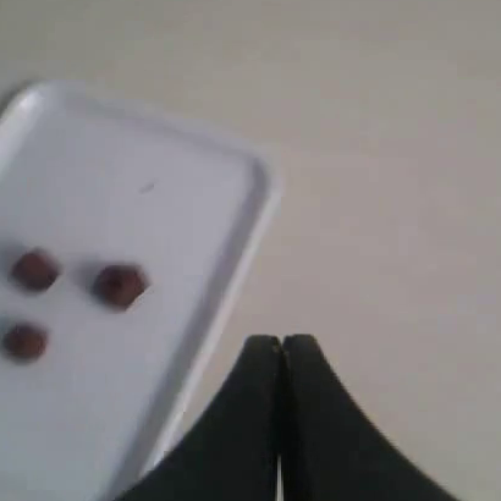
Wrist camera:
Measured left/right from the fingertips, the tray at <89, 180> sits 12 cm left.
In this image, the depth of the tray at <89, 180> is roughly 40 cm.
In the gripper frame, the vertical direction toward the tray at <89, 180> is down.
